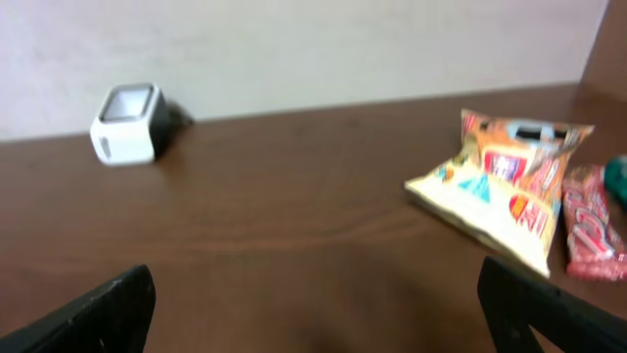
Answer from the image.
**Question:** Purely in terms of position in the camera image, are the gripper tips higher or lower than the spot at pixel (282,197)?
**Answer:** lower

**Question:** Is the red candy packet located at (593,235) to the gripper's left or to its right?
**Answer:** right

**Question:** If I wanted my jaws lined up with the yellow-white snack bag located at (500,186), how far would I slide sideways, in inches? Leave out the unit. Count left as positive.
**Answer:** -6.9

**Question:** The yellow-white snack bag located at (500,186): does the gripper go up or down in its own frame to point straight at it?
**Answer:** down

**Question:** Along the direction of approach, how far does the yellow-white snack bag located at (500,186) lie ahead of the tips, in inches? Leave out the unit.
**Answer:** 7.6

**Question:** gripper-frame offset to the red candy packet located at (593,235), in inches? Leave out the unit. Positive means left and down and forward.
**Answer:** (-9.6, 3.6, 6.2)

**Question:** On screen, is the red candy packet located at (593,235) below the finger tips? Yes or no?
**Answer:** no

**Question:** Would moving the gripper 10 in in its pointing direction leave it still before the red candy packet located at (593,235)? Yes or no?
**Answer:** no

